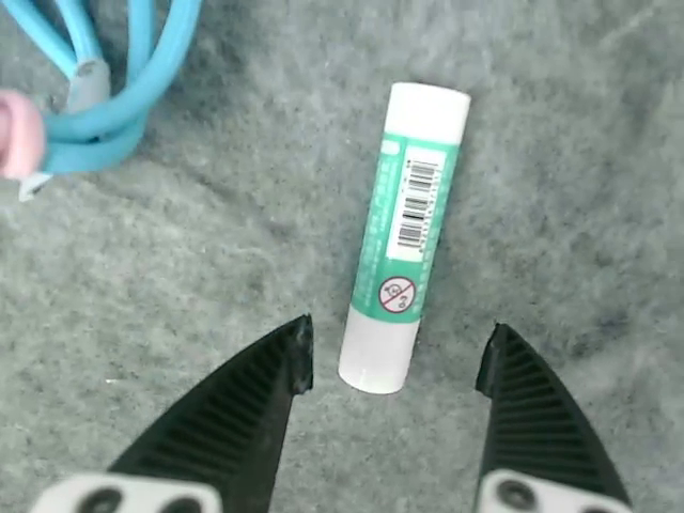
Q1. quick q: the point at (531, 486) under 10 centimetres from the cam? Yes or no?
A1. yes

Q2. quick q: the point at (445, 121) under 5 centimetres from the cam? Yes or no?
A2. no

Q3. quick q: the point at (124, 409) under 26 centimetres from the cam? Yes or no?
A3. yes

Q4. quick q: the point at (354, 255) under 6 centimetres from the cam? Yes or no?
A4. no

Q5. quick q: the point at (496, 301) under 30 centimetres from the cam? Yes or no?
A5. yes

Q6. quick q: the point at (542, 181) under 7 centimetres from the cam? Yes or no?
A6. no

